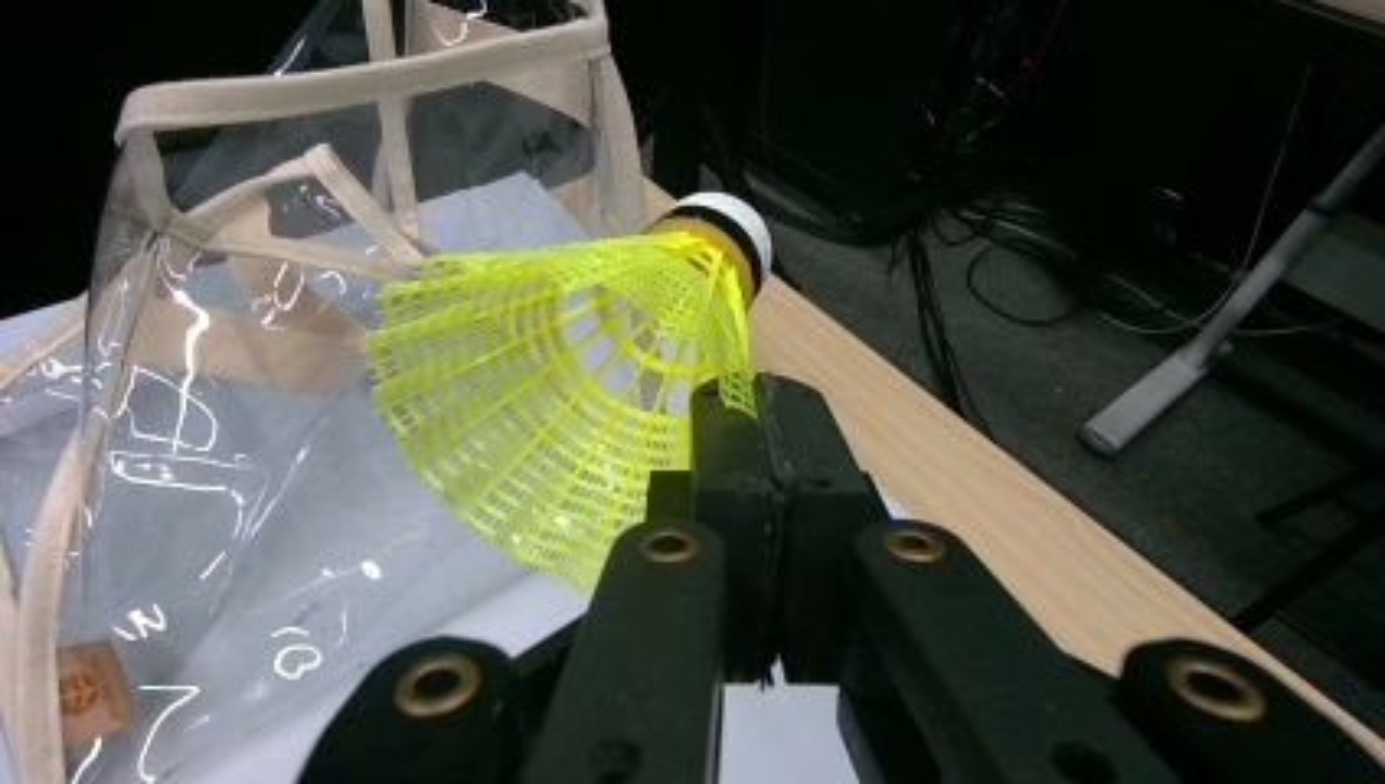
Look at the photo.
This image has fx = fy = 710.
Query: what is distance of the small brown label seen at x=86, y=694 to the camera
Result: 23.4 centimeters
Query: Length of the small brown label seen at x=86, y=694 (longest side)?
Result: 3.0 centimeters
